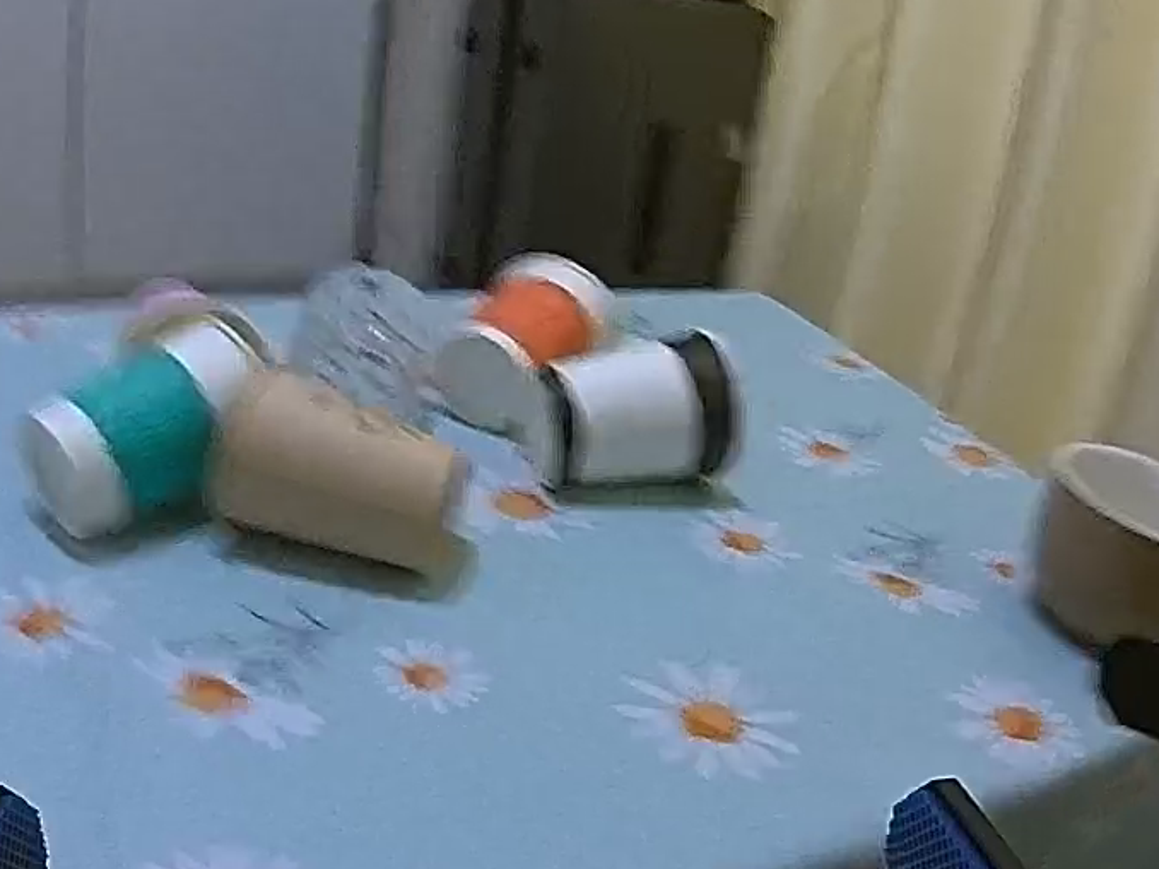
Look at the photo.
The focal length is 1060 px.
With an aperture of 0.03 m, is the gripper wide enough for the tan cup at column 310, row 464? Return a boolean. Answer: false
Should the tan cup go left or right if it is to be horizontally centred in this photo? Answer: right
